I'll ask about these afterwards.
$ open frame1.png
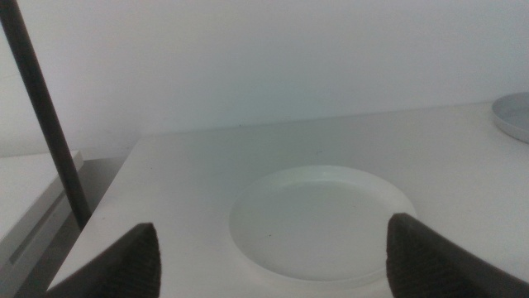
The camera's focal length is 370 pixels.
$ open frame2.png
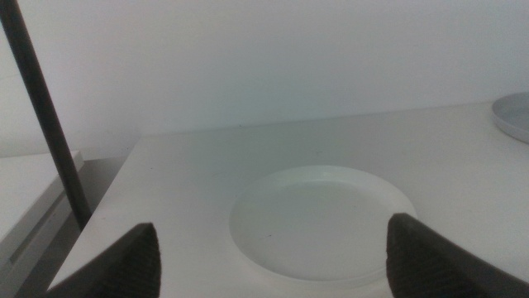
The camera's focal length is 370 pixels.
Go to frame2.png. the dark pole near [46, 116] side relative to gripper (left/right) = left
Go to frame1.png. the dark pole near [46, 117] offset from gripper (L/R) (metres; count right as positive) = -0.24
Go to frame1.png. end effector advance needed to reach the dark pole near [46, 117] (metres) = 0.29
